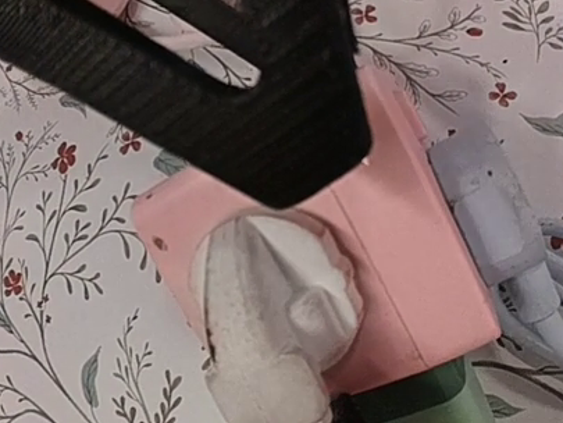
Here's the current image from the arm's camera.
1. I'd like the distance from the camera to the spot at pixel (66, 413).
20.0cm
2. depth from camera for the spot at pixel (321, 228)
8.1cm
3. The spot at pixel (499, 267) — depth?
8.7cm
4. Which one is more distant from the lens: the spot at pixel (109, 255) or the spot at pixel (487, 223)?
the spot at pixel (109, 255)
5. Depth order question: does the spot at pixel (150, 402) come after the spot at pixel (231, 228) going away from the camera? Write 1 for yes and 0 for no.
1
